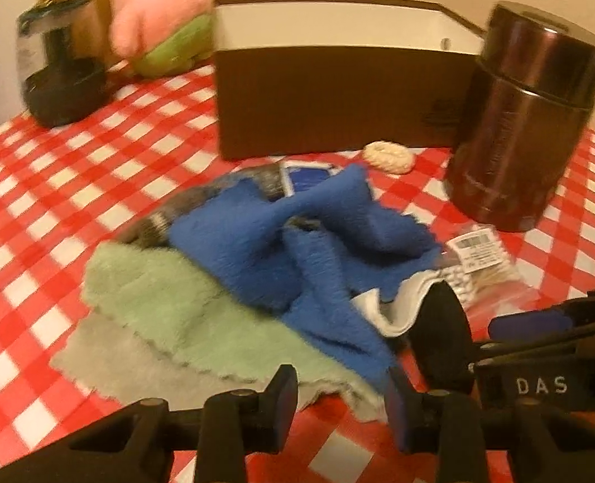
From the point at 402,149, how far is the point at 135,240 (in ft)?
0.916

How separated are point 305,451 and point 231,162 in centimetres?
29.0

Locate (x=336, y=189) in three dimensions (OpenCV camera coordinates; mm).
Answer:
(22, -31, 242)

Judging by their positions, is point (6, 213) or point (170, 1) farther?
point (170, 1)

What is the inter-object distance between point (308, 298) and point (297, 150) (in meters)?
0.230

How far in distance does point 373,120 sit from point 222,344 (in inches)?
10.75

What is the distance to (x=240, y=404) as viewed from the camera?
3.86 inches

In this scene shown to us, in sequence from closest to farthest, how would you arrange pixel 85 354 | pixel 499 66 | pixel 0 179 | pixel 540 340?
pixel 540 340, pixel 85 354, pixel 499 66, pixel 0 179

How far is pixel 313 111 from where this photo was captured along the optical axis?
388 millimetres

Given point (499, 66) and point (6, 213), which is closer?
point (499, 66)

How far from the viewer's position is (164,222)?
259 mm

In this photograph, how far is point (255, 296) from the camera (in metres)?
0.228

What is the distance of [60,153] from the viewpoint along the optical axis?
1.404 feet

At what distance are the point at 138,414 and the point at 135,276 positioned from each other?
17.9cm

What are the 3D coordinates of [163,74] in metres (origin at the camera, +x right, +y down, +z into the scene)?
(-0.198, -0.243, 0.551)

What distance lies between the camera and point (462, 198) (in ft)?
1.188

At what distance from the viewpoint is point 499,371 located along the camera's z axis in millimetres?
133

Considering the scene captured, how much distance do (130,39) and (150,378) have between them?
43.9cm

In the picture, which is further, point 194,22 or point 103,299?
point 194,22

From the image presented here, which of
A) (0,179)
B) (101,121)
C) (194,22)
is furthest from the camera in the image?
(194,22)

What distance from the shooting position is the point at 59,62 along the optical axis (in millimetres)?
436

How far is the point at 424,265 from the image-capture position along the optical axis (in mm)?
304

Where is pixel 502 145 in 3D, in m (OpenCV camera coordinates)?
(0.165, -0.081, 0.305)
